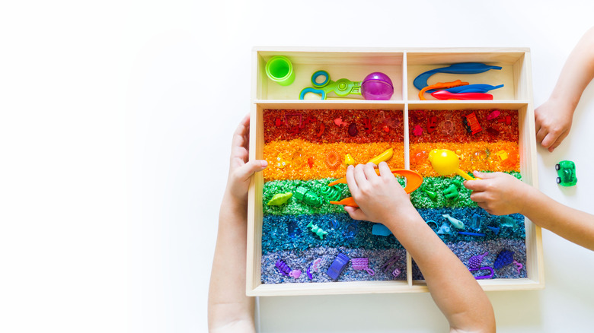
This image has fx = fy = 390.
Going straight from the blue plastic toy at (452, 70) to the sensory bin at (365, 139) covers 197 millimeters.
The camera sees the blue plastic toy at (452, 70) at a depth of 681 millimeters.
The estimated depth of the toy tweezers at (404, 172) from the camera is 621 millimeters.
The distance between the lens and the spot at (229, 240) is 675 millimeters.
